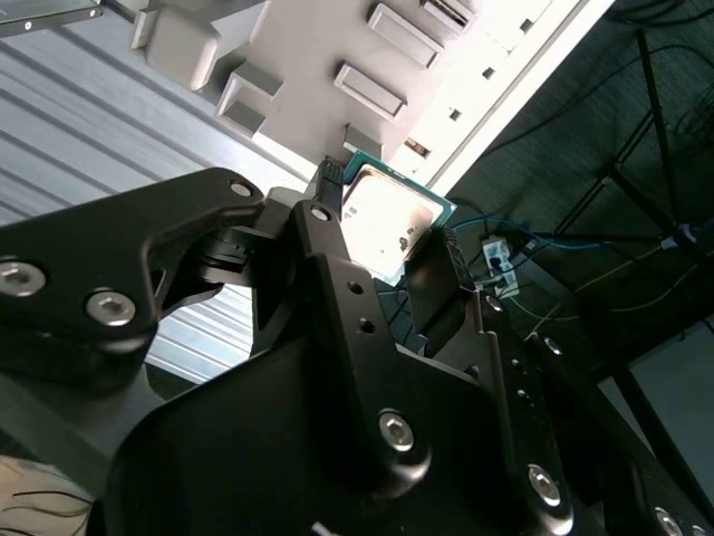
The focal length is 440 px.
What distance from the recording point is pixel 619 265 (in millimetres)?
1422

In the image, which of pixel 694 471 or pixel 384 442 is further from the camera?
pixel 694 471

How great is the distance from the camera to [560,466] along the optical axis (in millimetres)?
77

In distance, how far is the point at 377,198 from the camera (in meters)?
0.143

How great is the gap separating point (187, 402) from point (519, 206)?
1.396 metres

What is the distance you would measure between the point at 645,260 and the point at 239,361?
1.387 metres

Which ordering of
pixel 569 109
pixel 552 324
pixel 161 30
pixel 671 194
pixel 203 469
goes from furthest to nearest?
pixel 552 324 → pixel 569 109 → pixel 671 194 → pixel 161 30 → pixel 203 469

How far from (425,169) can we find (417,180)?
0.013 meters

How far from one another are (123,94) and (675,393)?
1343 millimetres

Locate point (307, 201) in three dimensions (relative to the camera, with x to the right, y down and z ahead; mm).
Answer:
(-12, -16, 113)

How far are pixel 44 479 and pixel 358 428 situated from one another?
1229mm

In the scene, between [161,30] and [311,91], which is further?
[311,91]

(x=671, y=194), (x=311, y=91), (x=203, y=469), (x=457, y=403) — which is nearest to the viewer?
(x=203, y=469)

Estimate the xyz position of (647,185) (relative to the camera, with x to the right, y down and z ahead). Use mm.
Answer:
(841, -230, 1260)

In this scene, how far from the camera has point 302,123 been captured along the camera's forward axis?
0.367 metres

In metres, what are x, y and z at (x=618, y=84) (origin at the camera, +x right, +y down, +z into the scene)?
(0.678, -0.468, 1.128)

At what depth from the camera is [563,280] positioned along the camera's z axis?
1462 mm

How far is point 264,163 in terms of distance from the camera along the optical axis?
39.8cm

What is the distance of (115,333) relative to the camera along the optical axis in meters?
0.062

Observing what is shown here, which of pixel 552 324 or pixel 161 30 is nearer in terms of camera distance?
pixel 161 30

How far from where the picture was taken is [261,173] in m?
0.404

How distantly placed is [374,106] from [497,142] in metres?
0.992

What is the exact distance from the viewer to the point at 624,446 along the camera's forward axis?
9.4 cm
